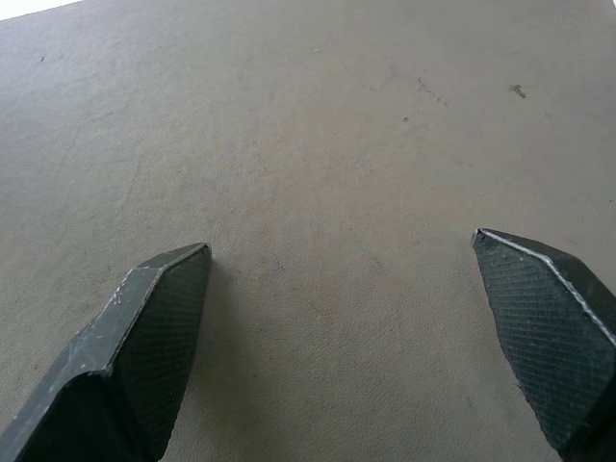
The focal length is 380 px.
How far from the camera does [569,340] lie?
0.064 m

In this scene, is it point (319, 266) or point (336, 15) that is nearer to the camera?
point (319, 266)

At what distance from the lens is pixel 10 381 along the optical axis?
0.086 metres

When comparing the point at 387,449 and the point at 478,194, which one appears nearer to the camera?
the point at 387,449

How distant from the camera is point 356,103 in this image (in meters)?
0.148

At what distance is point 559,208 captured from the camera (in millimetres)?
121

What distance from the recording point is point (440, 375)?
9.1 centimetres

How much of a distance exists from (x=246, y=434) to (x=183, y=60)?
0.146 meters

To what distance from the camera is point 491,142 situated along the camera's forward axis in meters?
0.139

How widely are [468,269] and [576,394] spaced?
0.157ft

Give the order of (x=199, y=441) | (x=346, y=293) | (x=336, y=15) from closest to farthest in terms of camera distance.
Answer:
1. (x=199, y=441)
2. (x=346, y=293)
3. (x=336, y=15)

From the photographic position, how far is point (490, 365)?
0.302 feet

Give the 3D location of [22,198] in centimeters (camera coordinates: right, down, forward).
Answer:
(-9.0, -1.1, 11.6)

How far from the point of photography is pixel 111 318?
63 mm

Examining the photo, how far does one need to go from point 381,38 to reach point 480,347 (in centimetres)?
14.5

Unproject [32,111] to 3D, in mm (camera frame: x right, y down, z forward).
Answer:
(-102, -45, 137)

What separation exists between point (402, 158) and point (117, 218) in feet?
0.311

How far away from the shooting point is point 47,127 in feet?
0.433

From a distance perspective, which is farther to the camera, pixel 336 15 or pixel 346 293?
pixel 336 15

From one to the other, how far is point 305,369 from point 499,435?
0.046 metres

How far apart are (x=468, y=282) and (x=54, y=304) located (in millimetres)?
111

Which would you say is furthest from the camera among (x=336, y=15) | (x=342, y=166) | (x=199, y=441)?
(x=336, y=15)

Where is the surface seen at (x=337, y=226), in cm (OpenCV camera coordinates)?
(0.9, -0.2, 11.5)
